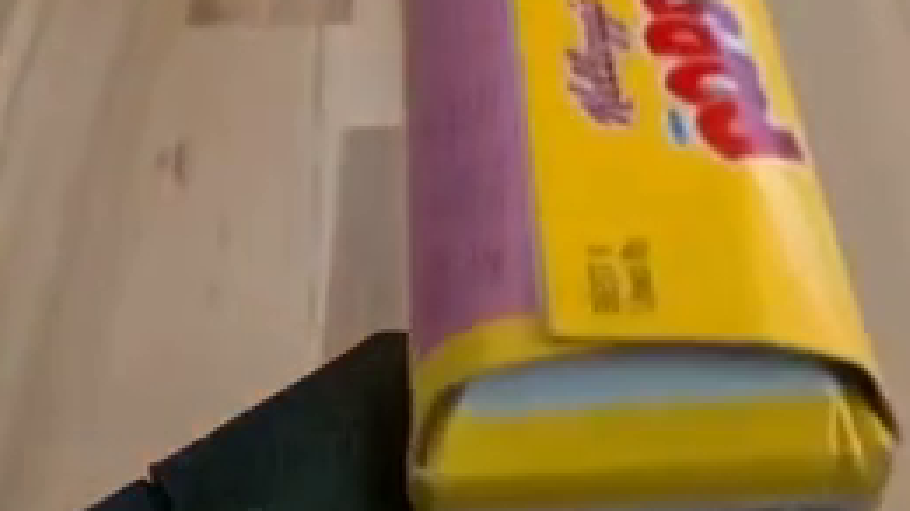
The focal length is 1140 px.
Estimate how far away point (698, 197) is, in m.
0.095
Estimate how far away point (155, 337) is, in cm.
23.1
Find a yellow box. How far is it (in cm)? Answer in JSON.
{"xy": [649, 407], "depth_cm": 8.7}
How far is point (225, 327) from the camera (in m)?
0.235
